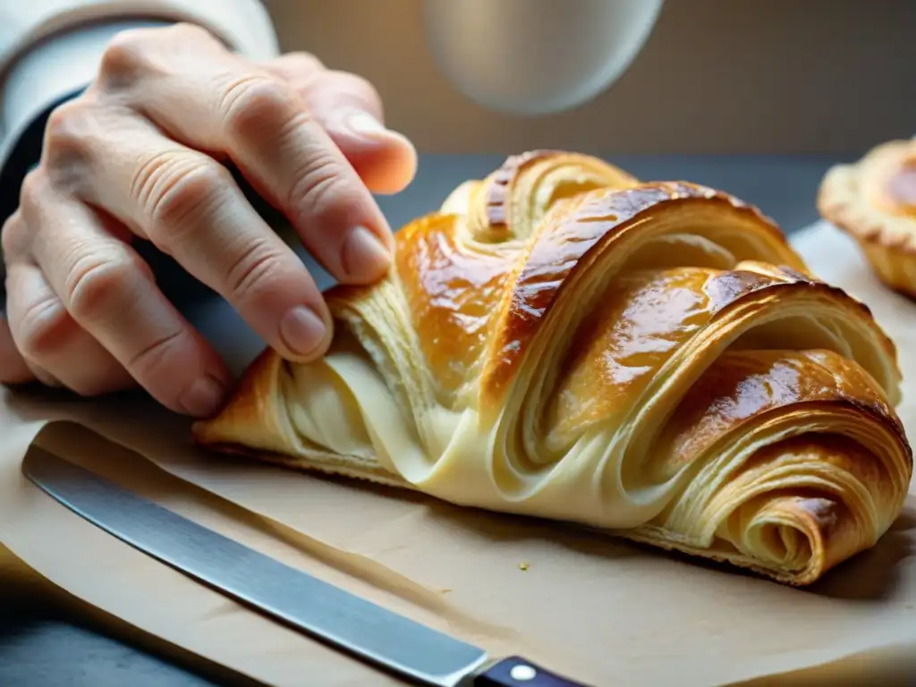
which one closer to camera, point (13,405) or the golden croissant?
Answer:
The golden croissant.
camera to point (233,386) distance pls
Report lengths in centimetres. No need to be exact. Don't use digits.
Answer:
Forty-four centimetres.
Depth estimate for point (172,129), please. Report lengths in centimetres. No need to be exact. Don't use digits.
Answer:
Forty-four centimetres.
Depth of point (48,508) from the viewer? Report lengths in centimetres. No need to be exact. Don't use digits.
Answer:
Forty-one centimetres.
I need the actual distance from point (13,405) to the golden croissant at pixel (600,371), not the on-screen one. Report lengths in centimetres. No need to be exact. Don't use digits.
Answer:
Nineteen centimetres.
